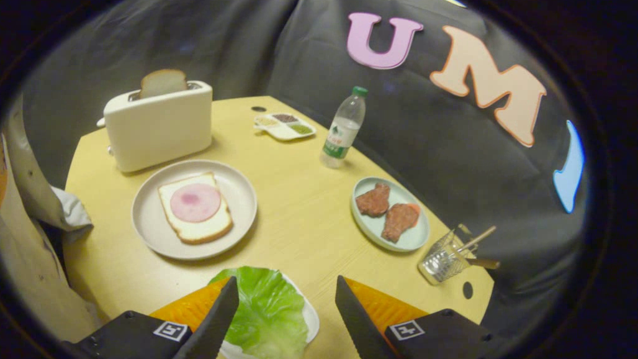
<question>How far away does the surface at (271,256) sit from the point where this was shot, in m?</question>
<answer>Approx. 0.272 metres.</answer>
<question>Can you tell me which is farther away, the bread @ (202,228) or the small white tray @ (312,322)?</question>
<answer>The bread.</answer>
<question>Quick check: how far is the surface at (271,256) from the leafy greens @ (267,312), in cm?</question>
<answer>Approx. 10.1 centimetres.</answer>
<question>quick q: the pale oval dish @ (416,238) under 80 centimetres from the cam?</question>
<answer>Yes.</answer>
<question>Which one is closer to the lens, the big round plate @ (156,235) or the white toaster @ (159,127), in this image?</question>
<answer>The big round plate.</answer>
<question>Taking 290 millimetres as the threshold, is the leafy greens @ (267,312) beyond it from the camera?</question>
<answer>No.</answer>
